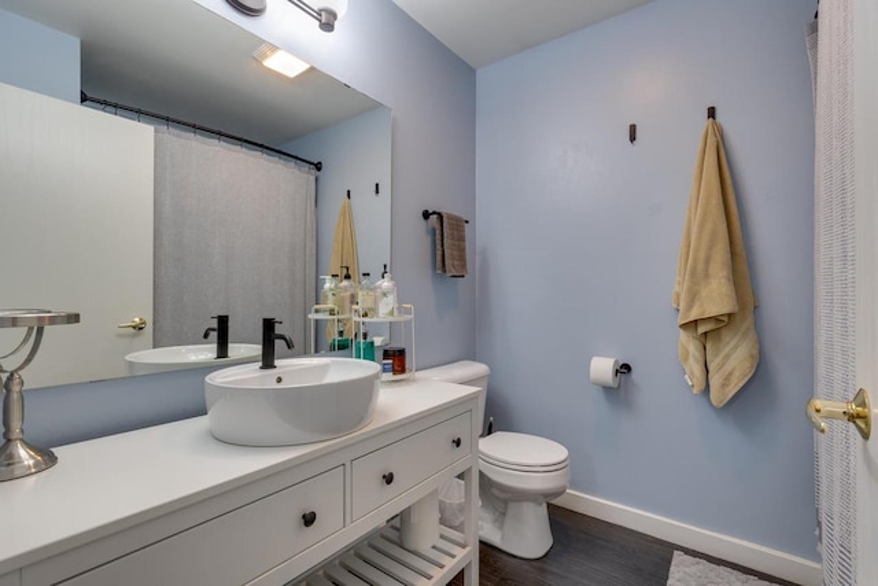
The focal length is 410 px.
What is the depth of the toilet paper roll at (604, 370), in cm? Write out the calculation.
Endpoints: (604, 356), (604, 387)
Real span ≈ 14.8 cm
Span in pixels = 387 - 356 = 31 px
Depth = focal length · real span / span in pixels = 410 · 14.8 / 31 = 195.7 cm
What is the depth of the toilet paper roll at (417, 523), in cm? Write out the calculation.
Endpoints: (425, 495), (425, 549)
Real span ≈ 19.9 cm
Span in pixels = 549 - 495 = 54 px
Depth = focal length · real span / span in pixels = 410 · 19.9 / 54 = 151.1 cm
